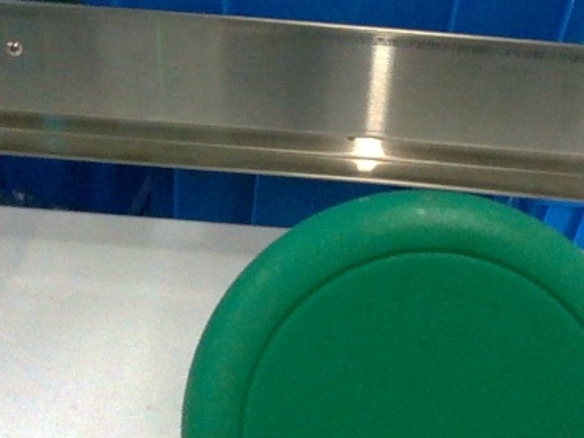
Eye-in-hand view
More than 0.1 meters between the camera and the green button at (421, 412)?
no
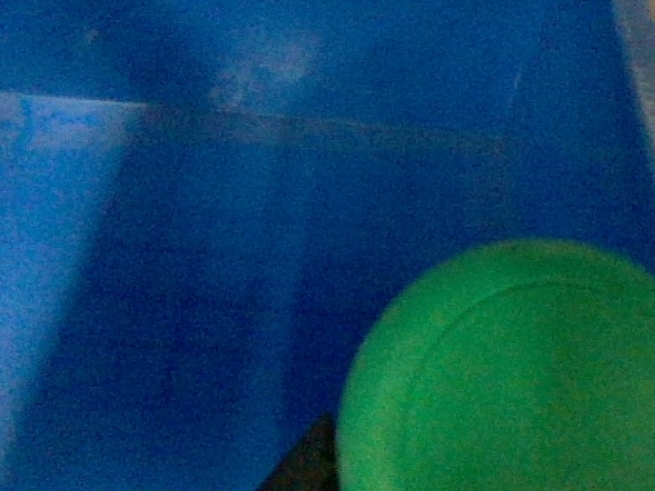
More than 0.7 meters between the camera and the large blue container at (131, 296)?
no
